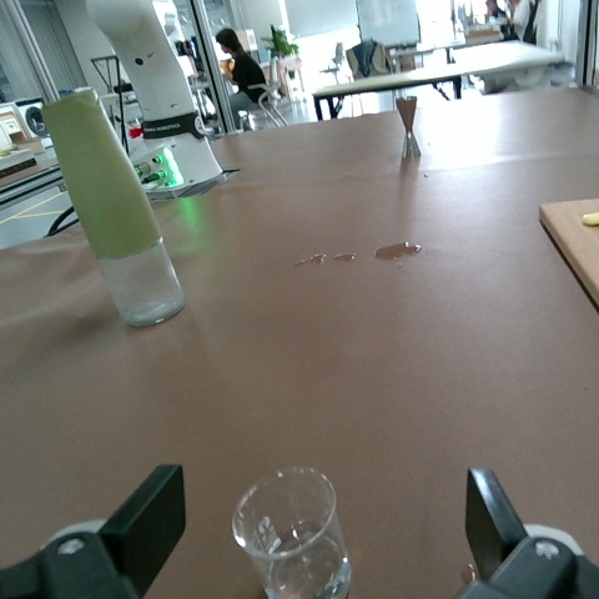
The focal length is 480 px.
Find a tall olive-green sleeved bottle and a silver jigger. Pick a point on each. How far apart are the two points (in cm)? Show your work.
Tall olive-green sleeved bottle: at (106, 194), depth ~ 46.4 cm
Silver jigger: at (406, 105), depth ~ 91.4 cm
Gap across the image ~ 42.6 cm
Depth gap = 91.4 - 46.4 = 45.0 cm
Distance = sqrt(gap across the image**2 + depth gap**2) = sqrt(42.6**2 + 45.0**2) = 62.0 cm
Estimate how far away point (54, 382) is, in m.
0.456
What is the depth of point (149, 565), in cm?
12.4
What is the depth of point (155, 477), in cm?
13.6
